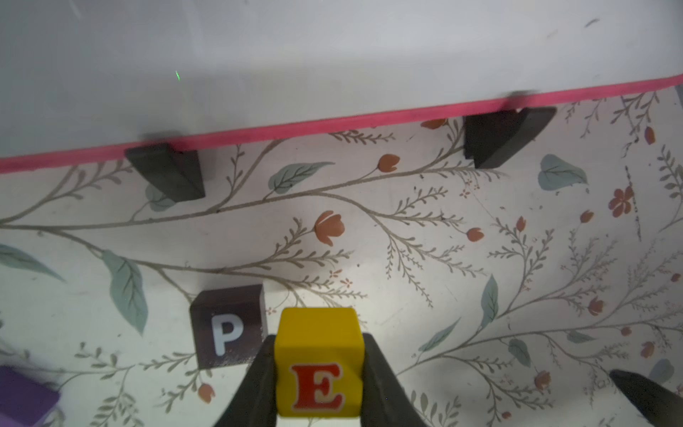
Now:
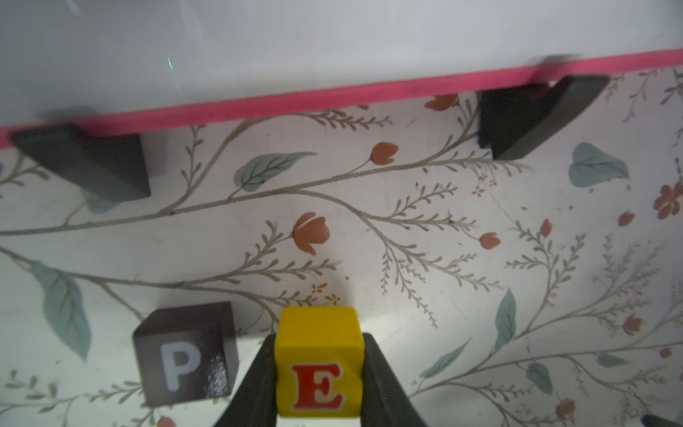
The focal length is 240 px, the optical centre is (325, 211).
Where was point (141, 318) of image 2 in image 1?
[189, 298]
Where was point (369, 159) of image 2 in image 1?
[377, 167]
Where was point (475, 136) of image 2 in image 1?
[461, 149]
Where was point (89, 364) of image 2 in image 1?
[144, 337]
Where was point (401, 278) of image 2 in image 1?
[402, 265]
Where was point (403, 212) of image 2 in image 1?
[404, 211]
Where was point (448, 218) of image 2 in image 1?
[441, 215]
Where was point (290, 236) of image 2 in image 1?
[312, 230]
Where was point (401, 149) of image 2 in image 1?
[402, 159]
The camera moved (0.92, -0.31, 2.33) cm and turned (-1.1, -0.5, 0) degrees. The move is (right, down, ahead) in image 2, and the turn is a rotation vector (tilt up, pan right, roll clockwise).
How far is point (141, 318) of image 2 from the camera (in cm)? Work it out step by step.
In image 1: (189, 298)
Lens distortion: small
Without the rotation = (189, 298) rotated by (1.1, 0.5, 0) degrees = (193, 292)
Parallax in x = 193 - 141 = 52 px
Pixels from centre = 193 - 325 = -132 px
Depth = (focal length * move right - pixels from centre * move ahead) / parallax = (240 * 0.92 - (-132) * 2.33) / 52 = (220.8 - (-307.56)) / 52 = 528.36 / 52 = 10.2 cm
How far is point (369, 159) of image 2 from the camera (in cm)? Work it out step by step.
In image 1: (377, 167)
Lens distortion: small
Without the rotation = (377, 167) rotated by (1.1, 0.5, 0) degrees = (379, 162)
Parallax in x = 379 - 369 = 10 px
Pixels from centre = 379 - 325 = 54 px
Depth = (focal length * move right - pixels from centre * move ahead) / parallax = (240 * 0.92 - 54 * 2.33) / 10 = (220.8 - 125.82) / 10 = 94.98 / 10 = 9.5 cm
